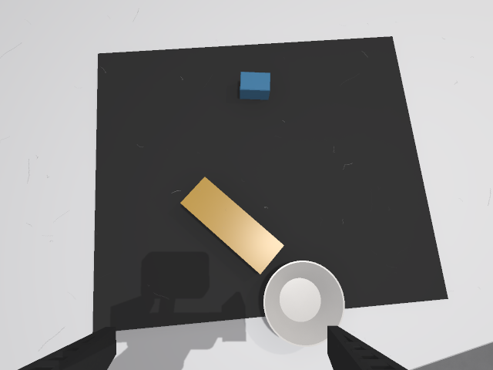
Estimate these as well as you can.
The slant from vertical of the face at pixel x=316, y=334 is 40°.
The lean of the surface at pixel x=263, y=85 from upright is 88°.
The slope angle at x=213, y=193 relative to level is 0°.
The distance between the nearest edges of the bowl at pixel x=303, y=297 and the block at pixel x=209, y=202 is 11 mm.
